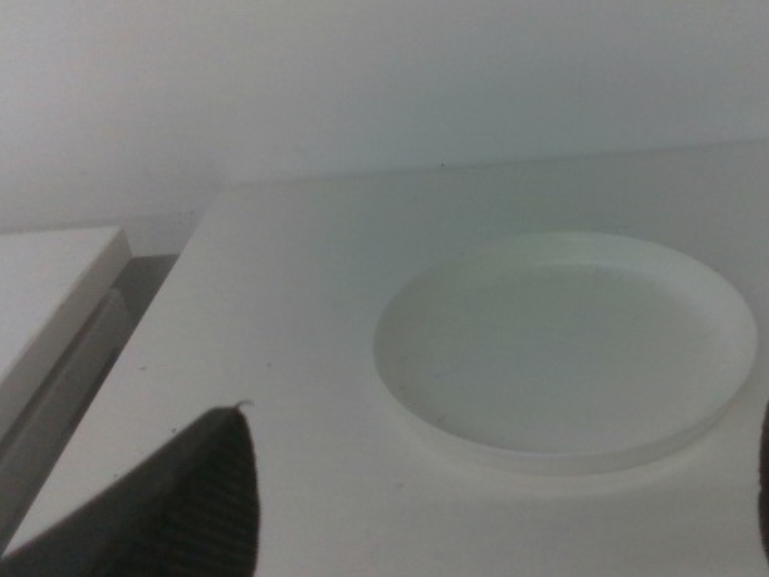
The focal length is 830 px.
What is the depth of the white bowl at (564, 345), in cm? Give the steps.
Real size ≈ 18.0 cm
Edge pixels: (381, 318), (749, 371)
Size in pixels = √((749 - 381)² + (371 - 318)²) = 372 px
Depth = focal length · real size / size in pixels = 830 · 18.0 / 372 = 40.2 cm
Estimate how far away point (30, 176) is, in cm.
62.9
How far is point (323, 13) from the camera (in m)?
0.574
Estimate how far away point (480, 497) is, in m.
0.332
